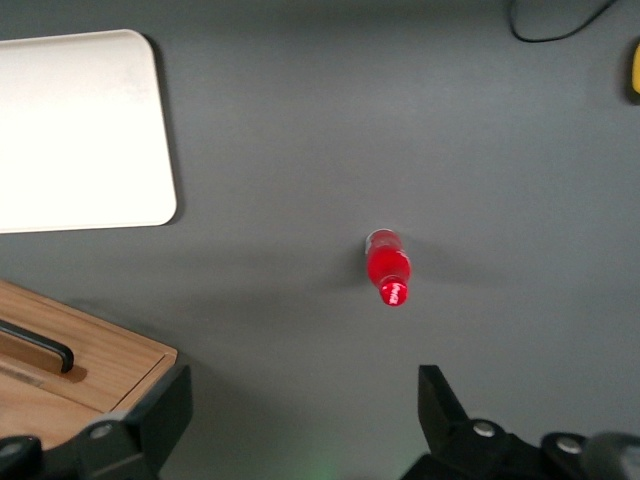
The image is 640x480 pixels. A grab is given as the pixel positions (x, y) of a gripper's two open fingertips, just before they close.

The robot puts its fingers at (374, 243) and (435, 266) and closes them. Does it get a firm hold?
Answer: No

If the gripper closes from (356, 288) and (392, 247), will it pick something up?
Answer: No

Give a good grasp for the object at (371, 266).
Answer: [[375, 304], [413, 266]]

